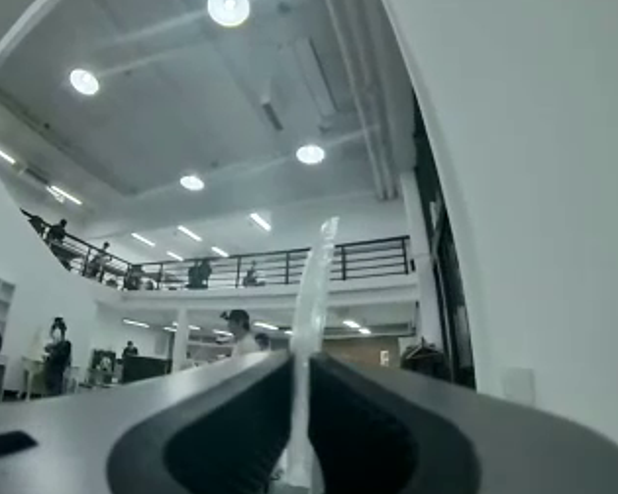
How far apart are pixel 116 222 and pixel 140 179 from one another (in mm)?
1636

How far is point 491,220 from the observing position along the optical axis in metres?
0.668

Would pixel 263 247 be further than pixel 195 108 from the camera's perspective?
Yes

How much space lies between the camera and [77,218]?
7.181 metres

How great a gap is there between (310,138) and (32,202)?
24.589 ft

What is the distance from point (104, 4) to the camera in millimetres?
2684

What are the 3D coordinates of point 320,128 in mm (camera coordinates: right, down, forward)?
(195, -1936, 4568)

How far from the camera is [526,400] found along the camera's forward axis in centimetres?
47.8

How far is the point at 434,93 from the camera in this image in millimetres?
1059

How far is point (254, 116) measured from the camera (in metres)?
4.437

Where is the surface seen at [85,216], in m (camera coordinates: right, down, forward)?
(-6.316, -0.707, 7.148)

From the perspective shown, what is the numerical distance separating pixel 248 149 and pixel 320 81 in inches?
78.14

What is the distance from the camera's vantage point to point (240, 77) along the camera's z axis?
12.489 feet

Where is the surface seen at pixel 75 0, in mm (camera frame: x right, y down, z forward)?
(-3224, -3236, 2542)

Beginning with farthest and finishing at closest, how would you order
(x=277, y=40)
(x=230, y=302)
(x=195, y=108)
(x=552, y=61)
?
(x=230, y=302), (x=195, y=108), (x=277, y=40), (x=552, y=61)

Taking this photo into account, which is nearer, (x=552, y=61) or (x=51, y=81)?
(x=552, y=61)

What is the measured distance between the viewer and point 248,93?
404.0 centimetres

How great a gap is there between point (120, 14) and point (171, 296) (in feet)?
16.981

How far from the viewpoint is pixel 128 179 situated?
19.867 ft

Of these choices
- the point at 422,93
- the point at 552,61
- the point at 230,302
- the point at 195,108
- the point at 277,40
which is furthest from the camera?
the point at 230,302

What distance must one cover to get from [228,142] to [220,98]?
0.908 metres

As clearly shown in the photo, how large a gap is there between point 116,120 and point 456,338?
6.216 meters

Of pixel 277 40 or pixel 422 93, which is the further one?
pixel 277 40
